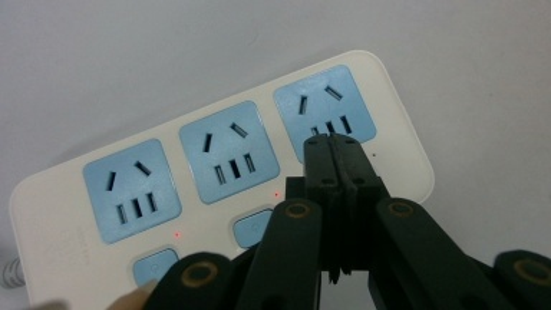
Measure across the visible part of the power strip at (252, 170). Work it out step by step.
True span ≈ 16.6 cm
Edge pixels: (19, 249), (408, 119)
Span in pixels = sqrt((408 - 19)^2 + (249 - 119)^2) = 410 px
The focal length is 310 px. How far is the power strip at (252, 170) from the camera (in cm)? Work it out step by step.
Depth = focal length * true span / span in pixels = 310 * 16.6 / 410 = 12.6 cm
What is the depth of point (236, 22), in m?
0.17
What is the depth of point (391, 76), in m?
0.16
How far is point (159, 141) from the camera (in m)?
0.13
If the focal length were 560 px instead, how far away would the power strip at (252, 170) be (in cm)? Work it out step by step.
Depth = focal length * true span / span in pixels = 560 * 16.6 / 410 = 22.7 cm
